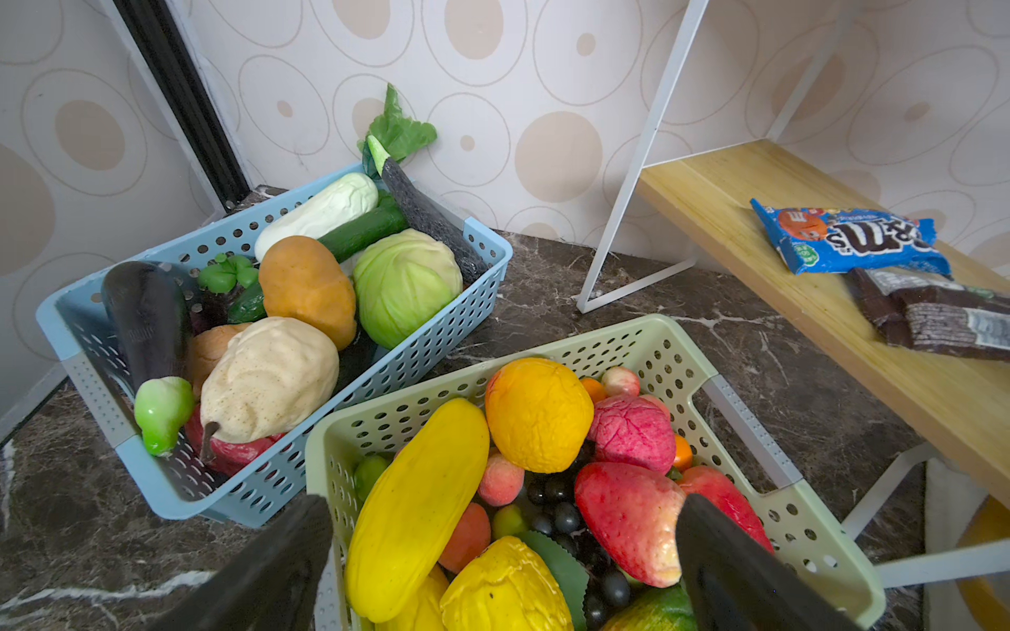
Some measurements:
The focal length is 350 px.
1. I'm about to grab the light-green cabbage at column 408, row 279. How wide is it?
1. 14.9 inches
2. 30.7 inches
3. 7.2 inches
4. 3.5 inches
4. 3.5 inches
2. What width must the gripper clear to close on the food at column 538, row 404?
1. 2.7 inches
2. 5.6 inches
1. 2.7 inches
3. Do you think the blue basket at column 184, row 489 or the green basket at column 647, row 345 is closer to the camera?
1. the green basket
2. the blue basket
2. the blue basket
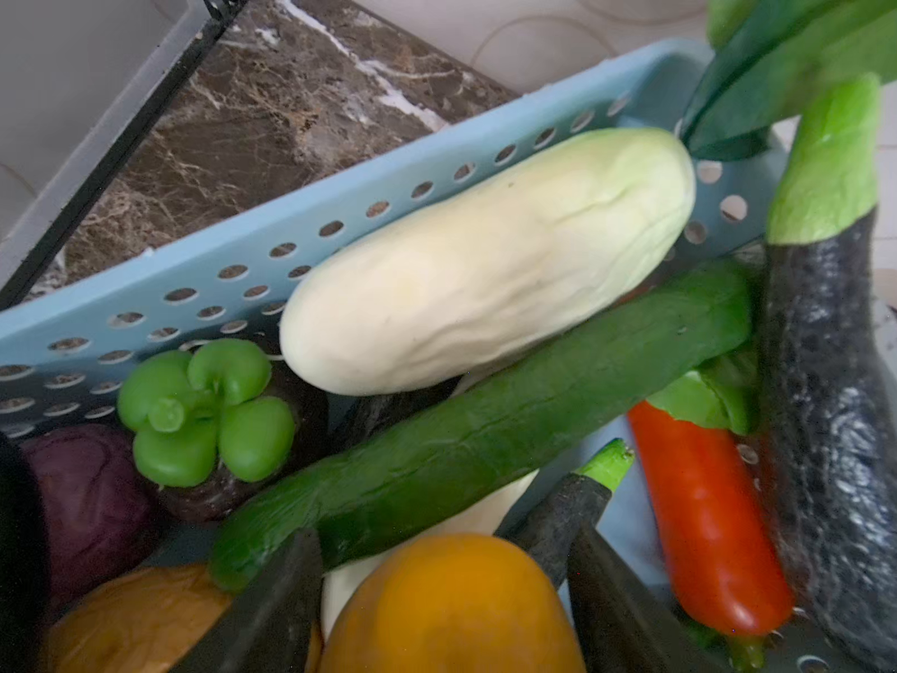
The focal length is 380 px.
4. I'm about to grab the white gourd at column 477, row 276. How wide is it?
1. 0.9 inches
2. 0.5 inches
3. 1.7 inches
3. 1.7 inches
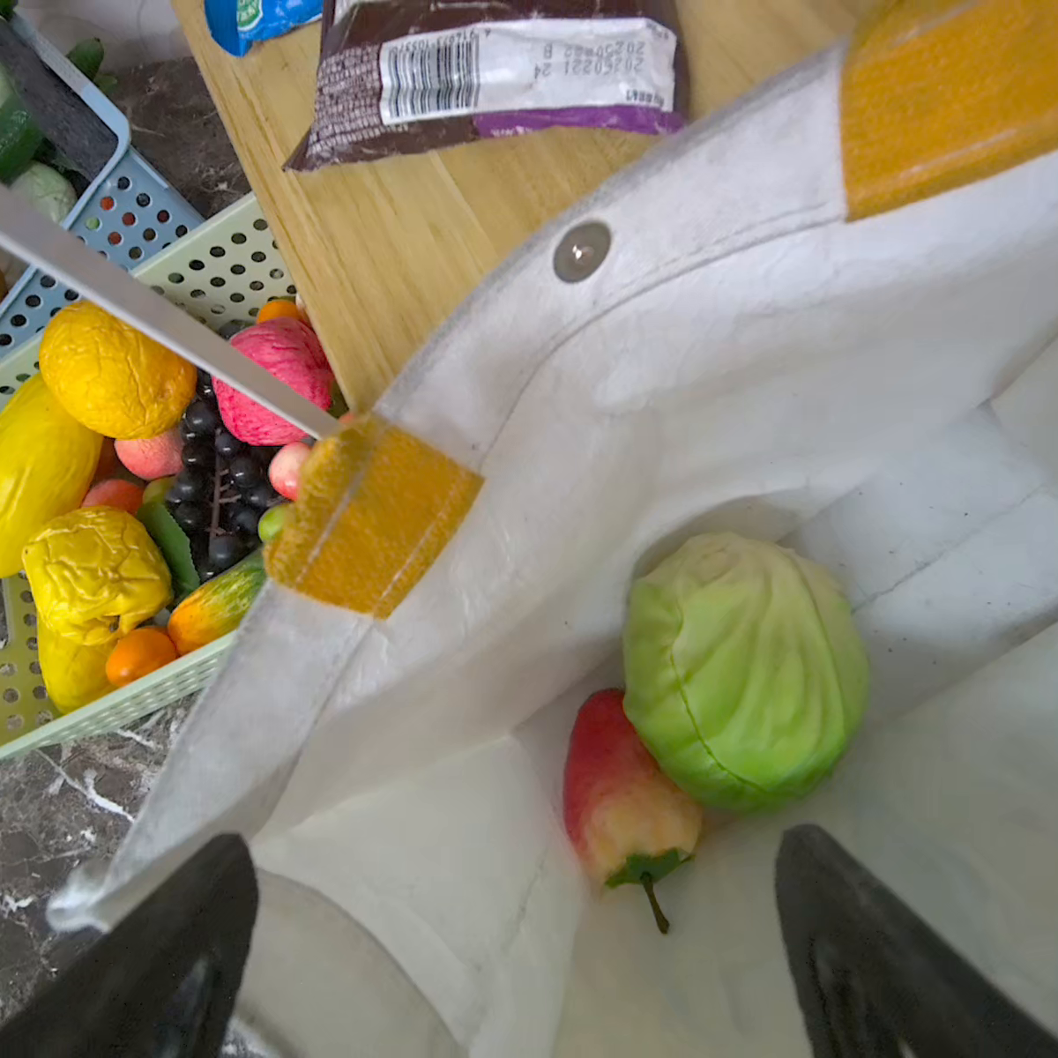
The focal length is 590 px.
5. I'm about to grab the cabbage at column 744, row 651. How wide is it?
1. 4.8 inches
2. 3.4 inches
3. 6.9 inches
2. 3.4 inches
